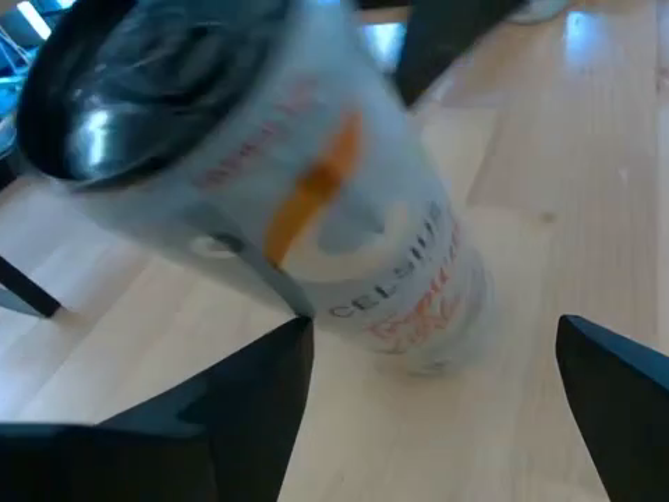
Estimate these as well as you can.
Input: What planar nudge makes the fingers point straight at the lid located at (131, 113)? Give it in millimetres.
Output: Left: 54 millimetres, up: 52 millimetres.
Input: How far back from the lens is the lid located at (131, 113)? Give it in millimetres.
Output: 76 millimetres.
